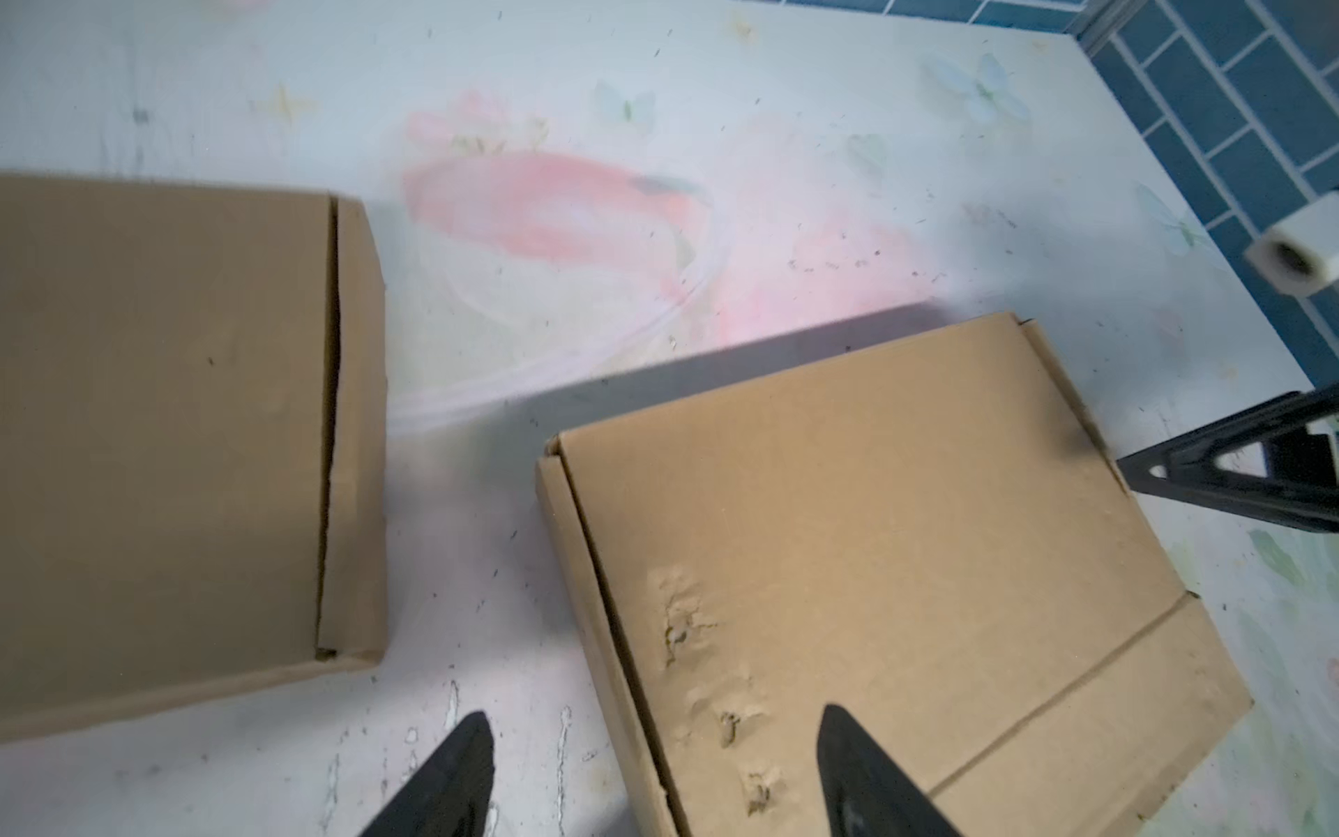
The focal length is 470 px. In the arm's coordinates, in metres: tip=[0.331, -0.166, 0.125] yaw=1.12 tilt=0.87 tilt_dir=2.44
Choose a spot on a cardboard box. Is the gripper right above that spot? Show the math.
Cardboard box: pixel (192, 367)
Where the gripper would land: (569, 690)
Gap right in the picture ≈ -0.133 m
Gap up in the picture ≈ 0.096 m
Picture right, in the arm's axes = (cos(yaw), sin(yaw)) = (cos(1.12), sin(1.12)) = (0.436, 0.900)
Picture up, in the arm's axes = (-sin(yaw), cos(yaw)) = (-0.900, 0.436)
Move = gap right · picture right + gap up · picture up = -0.133 · (0.436, 0.900) + 0.096 · (-0.900, 0.436) = (-0.144, -0.078) m
New position = tip + move = (0.331, -0.166) + (-0.144, -0.078) = (0.187, -0.244) m
Distance to move = √((-0.144)² + (-0.078)²) = 0.164 m
Lined up (within 0.02 m)? 0.164 ≥ 0.02, so no
